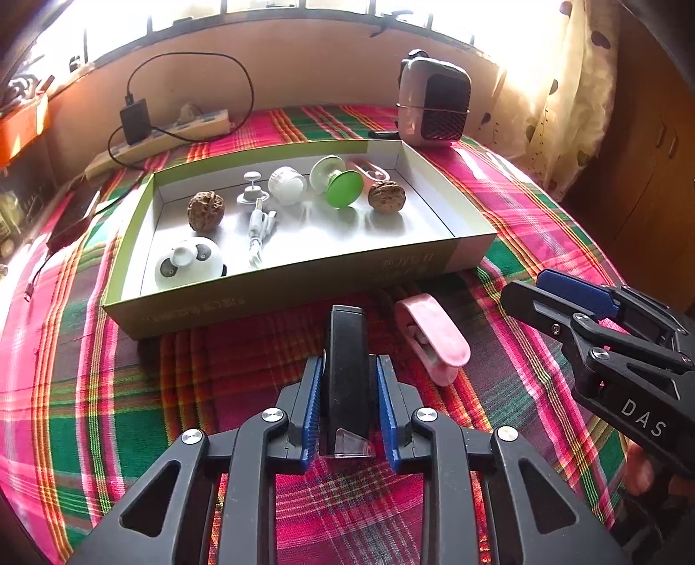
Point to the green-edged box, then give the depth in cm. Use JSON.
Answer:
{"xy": [282, 291], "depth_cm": 13.1}

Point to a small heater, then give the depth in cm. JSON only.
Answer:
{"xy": [435, 104], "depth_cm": 26.3}

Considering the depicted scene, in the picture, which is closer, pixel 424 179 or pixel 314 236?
pixel 314 236

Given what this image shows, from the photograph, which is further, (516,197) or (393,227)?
(516,197)

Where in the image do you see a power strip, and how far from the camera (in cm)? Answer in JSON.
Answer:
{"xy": [174, 131], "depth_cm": 27.8}

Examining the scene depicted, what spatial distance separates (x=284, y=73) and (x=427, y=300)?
0.495 metres

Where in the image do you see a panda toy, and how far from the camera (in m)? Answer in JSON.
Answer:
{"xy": [189, 263], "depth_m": 0.134}

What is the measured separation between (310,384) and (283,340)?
46 mm

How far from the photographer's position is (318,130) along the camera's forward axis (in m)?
0.332

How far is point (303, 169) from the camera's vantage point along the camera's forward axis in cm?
22.5

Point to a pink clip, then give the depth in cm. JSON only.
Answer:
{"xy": [435, 339], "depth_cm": 11.8}

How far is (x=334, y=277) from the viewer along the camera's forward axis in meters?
0.135

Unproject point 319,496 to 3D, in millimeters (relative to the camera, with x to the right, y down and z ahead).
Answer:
(-12, 87, 92)

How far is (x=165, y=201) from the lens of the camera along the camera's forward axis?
7.68 inches

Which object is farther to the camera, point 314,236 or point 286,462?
point 314,236

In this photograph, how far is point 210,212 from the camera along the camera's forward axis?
0.537 feet

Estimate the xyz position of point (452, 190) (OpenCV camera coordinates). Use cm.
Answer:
(8.2, -8.3, 18.8)

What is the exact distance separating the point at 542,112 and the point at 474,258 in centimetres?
69.3

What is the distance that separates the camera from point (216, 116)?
1.006ft

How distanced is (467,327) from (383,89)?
54.4 cm

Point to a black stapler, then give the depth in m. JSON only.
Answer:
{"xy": [345, 339], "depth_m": 0.111}

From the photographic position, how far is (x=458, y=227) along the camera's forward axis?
19.4 centimetres

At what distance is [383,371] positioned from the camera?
0.340 ft
